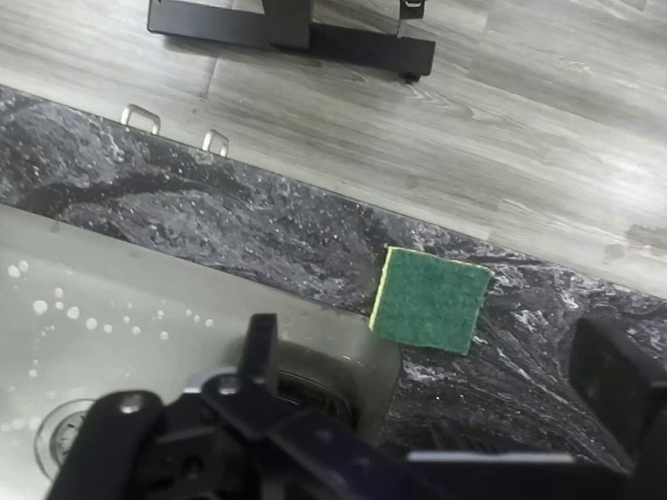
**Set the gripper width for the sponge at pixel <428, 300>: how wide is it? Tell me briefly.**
Looks like 0.081 m.

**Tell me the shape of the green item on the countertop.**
It is roughly square.

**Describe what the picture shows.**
A view from above shows a green and yellow sponge on a dark marbled countertop beside a metal sink, with a grey wood-look floor beyond and black gripper parts in the foreground.

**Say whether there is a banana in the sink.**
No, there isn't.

